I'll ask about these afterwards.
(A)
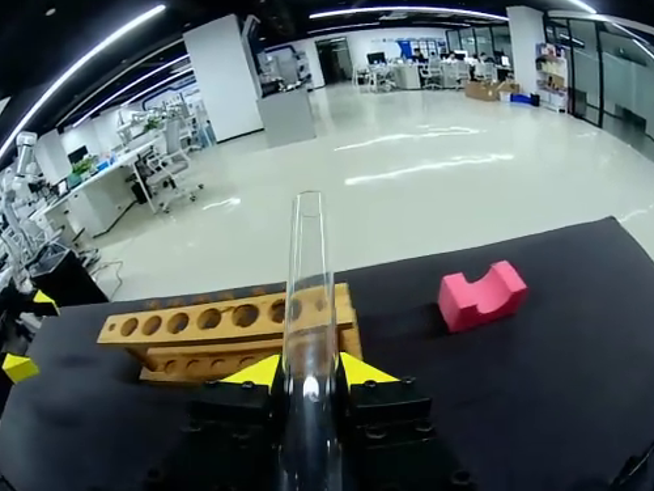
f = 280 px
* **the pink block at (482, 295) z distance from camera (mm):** 230
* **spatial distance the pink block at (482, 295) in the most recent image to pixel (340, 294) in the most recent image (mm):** 145
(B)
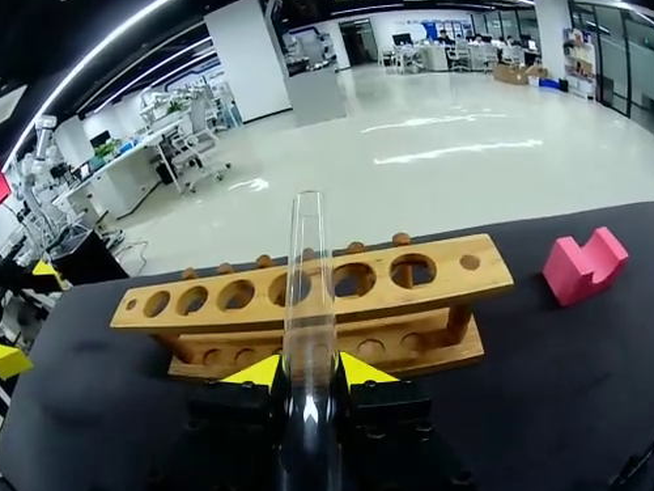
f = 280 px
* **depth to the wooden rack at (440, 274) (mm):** 117
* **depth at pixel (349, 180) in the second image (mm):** 2090
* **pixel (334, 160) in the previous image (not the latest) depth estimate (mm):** 2810
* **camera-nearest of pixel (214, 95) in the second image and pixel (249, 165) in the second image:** pixel (249, 165) in the second image
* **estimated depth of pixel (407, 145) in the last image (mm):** 2381
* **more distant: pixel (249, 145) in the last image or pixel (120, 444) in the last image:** pixel (249, 145) in the last image
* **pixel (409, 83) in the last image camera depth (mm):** 4277
